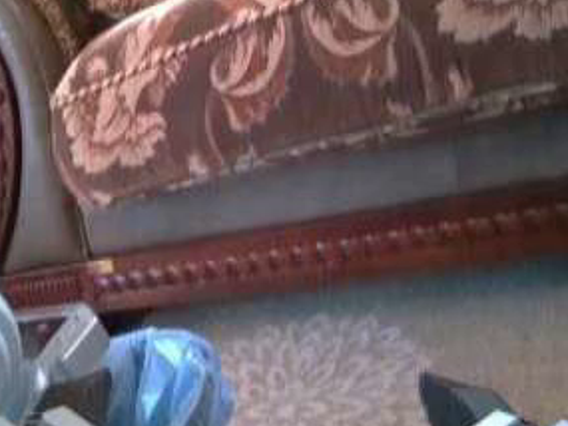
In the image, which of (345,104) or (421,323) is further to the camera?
(421,323)

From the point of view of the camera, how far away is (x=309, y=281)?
1094 millimetres

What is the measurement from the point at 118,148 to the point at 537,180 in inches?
24.88

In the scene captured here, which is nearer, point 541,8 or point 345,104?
point 541,8

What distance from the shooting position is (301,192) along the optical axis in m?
1.059

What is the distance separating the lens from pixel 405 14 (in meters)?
0.866

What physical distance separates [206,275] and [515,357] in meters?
0.501

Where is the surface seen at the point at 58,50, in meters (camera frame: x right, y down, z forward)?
(-0.412, -0.223, 1.149)

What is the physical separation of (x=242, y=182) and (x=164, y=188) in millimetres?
130

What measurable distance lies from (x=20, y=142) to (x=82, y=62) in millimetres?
211

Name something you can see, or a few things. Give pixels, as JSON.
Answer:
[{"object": "bagged bin", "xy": [164, 393]}]

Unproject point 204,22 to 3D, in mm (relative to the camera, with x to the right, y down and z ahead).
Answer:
(-121, -217, 971)

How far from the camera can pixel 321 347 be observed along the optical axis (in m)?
1.100

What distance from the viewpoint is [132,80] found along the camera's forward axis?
3.303 ft

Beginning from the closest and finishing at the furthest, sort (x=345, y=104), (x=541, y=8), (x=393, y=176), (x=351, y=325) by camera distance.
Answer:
(x=541, y=8) < (x=345, y=104) < (x=393, y=176) < (x=351, y=325)

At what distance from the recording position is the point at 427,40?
2.829 feet

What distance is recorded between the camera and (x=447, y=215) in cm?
99.9

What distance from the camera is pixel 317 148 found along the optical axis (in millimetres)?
943
